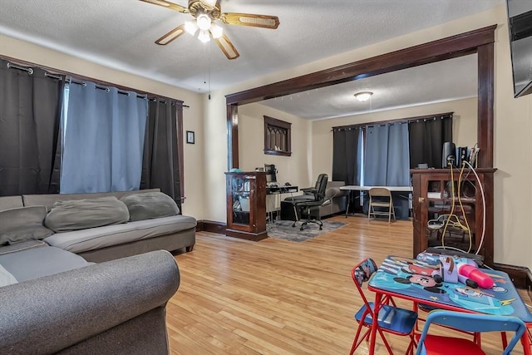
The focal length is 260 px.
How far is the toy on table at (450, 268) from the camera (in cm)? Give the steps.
Endpoints: (416, 257), (495, 285)
True size ≈ 38.6 cm
Size in pixels = √((495 - 416)² + (285 - 257)²) = 84 px
Distance from the camera = focal length × true size / size in pixels = 260 × 38.6 / 84 = 119.5 cm
